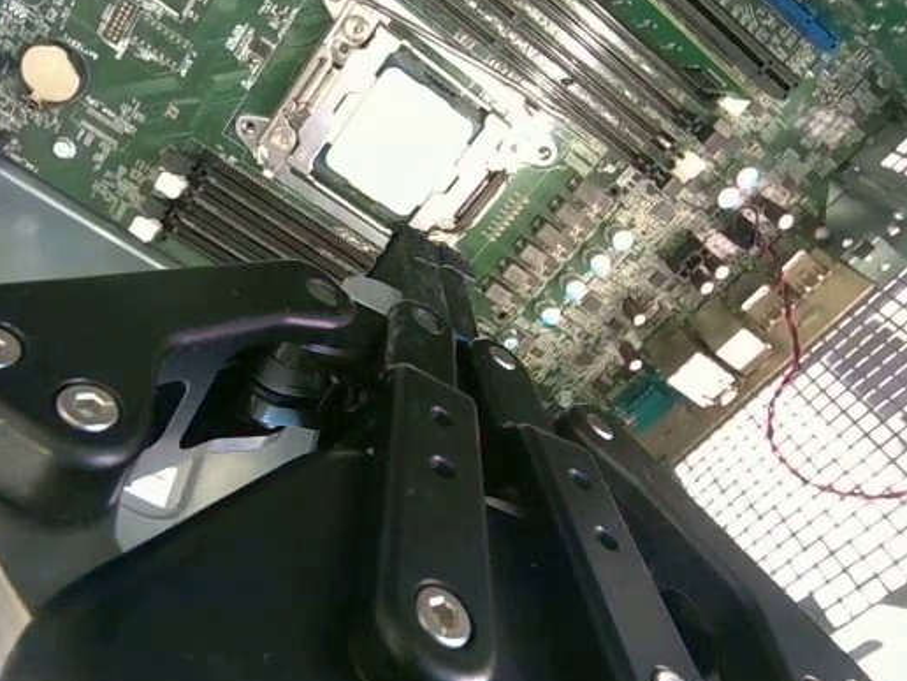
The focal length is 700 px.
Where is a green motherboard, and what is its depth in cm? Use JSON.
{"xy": [663, 50], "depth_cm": 23.1}
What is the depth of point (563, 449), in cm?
9.8
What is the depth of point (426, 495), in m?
0.076
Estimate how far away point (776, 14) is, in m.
0.236
